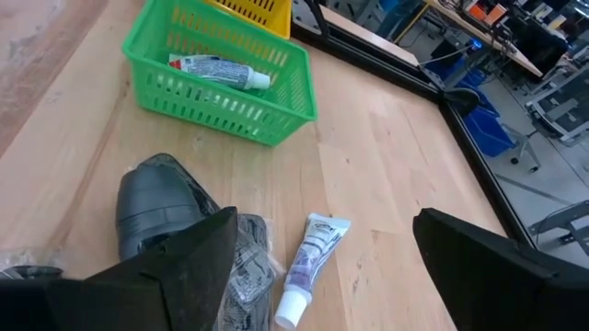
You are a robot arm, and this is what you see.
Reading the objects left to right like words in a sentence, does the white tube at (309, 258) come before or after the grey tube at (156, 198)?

after

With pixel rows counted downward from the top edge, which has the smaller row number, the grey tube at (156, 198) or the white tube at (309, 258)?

the grey tube

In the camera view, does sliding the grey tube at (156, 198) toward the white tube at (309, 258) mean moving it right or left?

right

